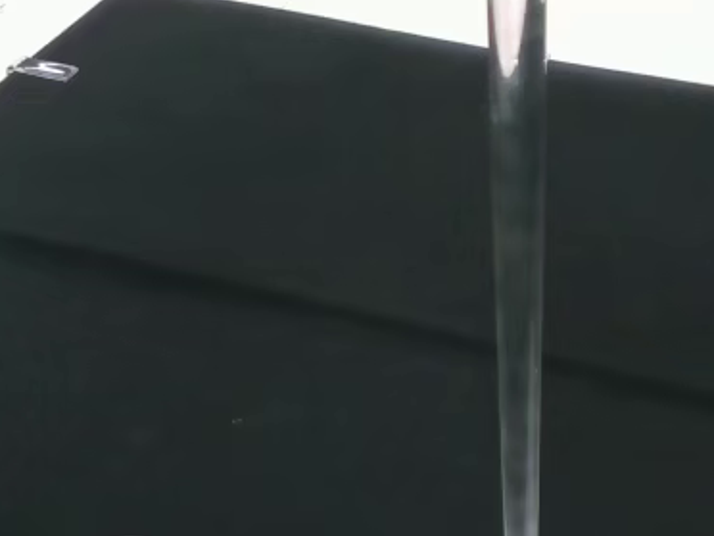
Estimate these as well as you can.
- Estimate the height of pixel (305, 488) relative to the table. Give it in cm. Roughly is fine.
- 0 centimeters
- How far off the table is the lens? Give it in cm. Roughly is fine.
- 42 centimeters
